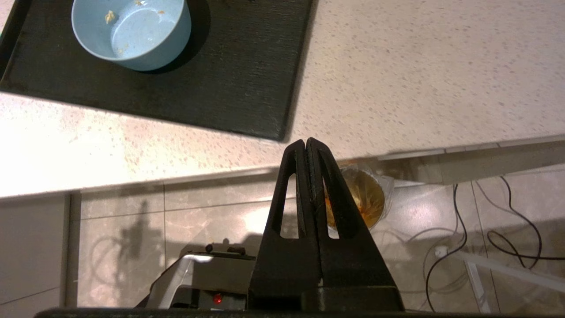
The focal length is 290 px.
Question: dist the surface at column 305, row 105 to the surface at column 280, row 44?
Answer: 0.078 meters

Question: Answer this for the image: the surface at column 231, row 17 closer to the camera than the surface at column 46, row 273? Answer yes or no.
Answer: yes

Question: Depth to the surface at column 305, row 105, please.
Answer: 0.310 meters

